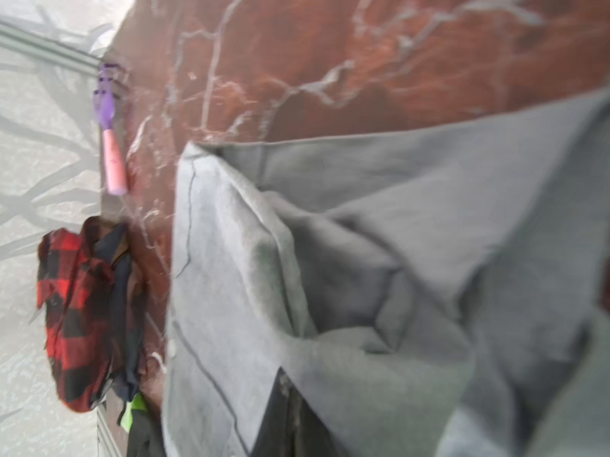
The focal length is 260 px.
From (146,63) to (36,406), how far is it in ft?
2.226

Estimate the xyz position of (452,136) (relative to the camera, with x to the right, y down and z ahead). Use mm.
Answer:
(62, -36, 113)

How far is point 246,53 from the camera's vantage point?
0.202 meters

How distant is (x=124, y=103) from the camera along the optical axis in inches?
15.68

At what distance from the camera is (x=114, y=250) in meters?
0.367

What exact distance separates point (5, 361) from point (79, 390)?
0.335 m

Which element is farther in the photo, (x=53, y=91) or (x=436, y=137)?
(x=53, y=91)

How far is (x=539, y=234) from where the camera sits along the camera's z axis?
0.093m

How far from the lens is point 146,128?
0.338 metres

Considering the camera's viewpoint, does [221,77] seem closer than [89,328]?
Yes

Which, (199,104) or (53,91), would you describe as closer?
(199,104)

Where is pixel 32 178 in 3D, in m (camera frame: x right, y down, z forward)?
(-0.551, -0.094, 0.484)

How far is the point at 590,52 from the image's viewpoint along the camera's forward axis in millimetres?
92

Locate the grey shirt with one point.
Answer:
(448, 178)

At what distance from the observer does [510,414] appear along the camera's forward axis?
0.313ft

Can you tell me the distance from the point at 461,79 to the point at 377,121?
0.124ft

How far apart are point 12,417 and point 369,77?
822 mm

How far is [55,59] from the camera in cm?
49.1
